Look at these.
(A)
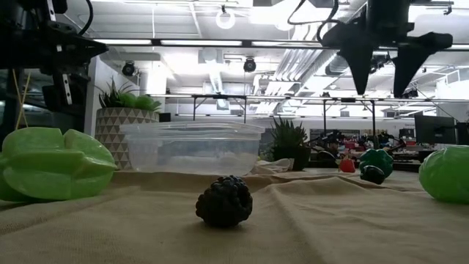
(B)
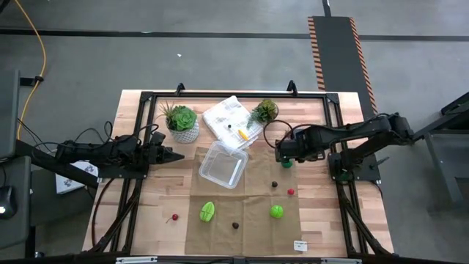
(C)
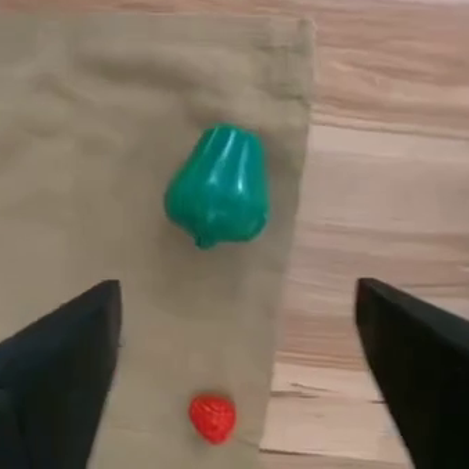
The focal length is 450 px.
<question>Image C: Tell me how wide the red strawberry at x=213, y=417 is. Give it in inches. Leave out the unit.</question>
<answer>1</answer>
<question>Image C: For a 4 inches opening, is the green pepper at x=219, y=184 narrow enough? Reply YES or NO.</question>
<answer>YES</answer>
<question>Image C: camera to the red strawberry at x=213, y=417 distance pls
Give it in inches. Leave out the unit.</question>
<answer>10</answer>
